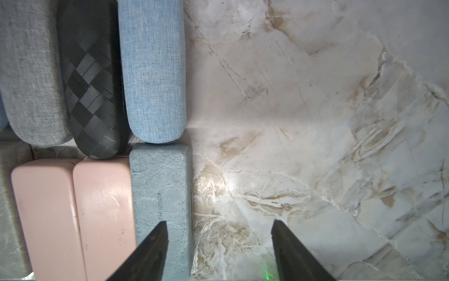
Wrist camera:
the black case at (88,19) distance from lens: 146mm
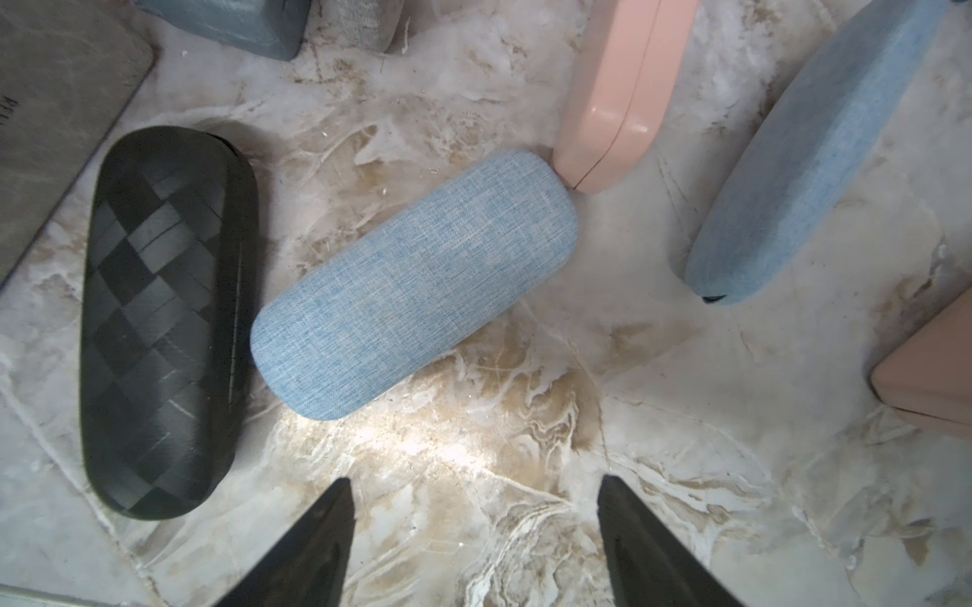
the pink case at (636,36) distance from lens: 122mm
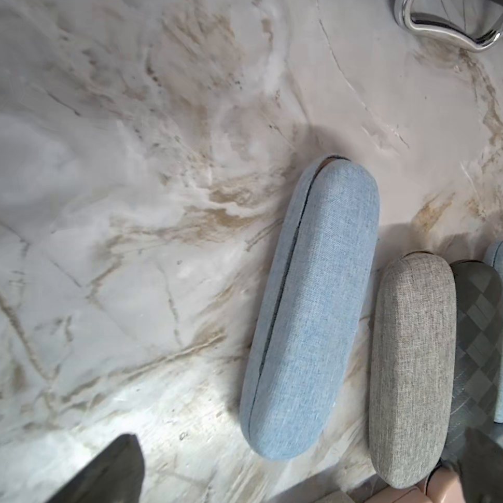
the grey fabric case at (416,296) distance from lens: 224mm
